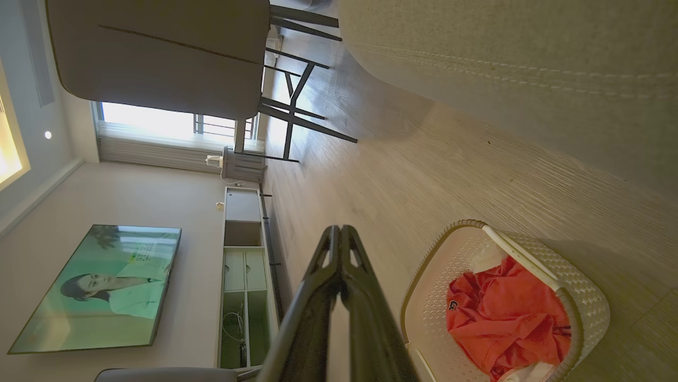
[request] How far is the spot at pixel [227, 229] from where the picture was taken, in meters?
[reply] 2.571
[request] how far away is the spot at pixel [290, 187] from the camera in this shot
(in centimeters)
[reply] 230.6
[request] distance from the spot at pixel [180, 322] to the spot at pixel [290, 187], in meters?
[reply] 1.375
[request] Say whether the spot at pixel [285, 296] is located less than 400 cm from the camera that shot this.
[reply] Yes.
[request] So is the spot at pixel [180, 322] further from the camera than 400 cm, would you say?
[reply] No.
